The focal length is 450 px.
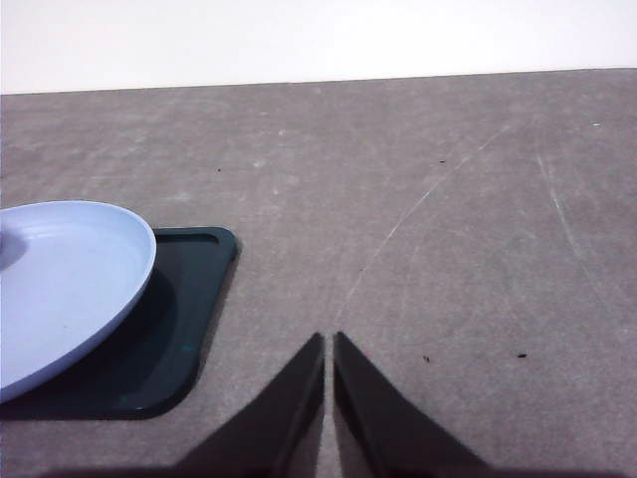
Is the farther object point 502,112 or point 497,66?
point 497,66

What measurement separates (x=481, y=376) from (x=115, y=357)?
202 millimetres

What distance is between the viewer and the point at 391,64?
664 millimetres

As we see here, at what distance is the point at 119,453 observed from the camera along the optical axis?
8.44 inches

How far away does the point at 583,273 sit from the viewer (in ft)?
0.995

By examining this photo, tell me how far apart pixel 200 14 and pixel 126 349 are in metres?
0.528

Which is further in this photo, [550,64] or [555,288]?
[550,64]

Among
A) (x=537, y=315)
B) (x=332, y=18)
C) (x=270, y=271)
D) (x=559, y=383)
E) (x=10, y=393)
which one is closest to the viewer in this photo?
(x=10, y=393)

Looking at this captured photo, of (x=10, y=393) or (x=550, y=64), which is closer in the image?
(x=10, y=393)

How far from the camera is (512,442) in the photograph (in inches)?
8.28

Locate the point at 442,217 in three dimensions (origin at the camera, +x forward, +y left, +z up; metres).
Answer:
(0.366, -0.094, 0.017)

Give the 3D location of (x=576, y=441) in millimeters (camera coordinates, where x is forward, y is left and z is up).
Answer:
(209, -115, -94)

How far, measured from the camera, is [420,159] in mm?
453

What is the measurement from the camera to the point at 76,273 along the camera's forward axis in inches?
12.36

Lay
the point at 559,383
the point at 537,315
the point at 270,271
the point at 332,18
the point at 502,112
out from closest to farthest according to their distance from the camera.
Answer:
1. the point at 559,383
2. the point at 537,315
3. the point at 270,271
4. the point at 502,112
5. the point at 332,18

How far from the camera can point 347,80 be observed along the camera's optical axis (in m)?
0.678

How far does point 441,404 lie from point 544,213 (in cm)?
20.7

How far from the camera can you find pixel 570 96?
58.3 centimetres

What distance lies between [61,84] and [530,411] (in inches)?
29.66

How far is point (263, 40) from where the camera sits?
646 mm

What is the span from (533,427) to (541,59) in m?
0.603

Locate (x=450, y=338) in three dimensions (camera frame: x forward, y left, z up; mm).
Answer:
(263, -72, -58)

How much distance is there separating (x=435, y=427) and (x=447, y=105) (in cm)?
55.3
